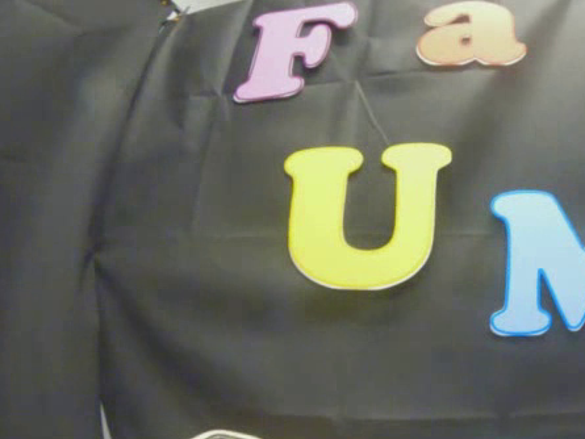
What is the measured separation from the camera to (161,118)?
3.578 feet

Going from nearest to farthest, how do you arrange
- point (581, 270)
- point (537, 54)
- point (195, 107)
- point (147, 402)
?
point (581, 270), point (537, 54), point (147, 402), point (195, 107)

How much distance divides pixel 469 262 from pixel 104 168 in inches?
38.28

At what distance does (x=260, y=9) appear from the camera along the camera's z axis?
3.574ft

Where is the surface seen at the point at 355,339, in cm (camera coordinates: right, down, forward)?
(11.5, 26.2, 77.5)

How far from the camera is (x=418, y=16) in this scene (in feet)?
2.98

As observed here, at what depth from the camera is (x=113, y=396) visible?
97.1cm

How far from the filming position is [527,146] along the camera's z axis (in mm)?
746

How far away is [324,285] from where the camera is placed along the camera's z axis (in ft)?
2.69

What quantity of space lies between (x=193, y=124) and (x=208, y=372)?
66.8 cm

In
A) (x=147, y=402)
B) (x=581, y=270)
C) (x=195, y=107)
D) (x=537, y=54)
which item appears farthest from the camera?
(x=195, y=107)

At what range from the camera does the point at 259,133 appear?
97.7cm

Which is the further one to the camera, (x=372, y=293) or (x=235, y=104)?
(x=235, y=104)

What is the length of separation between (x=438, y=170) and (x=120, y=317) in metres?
0.84

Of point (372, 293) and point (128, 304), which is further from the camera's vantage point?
point (128, 304)

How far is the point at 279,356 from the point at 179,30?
43.25 inches

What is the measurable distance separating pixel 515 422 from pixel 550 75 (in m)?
0.85

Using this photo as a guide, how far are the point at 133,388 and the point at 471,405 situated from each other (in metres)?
0.81

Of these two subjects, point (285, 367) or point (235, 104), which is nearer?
point (285, 367)

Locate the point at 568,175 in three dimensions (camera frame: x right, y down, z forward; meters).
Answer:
(0.531, -0.120, 0.701)

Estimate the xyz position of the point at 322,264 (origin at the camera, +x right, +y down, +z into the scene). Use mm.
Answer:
(60, 101, 831)

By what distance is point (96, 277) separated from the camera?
3.396ft

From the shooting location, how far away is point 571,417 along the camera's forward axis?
1.889ft
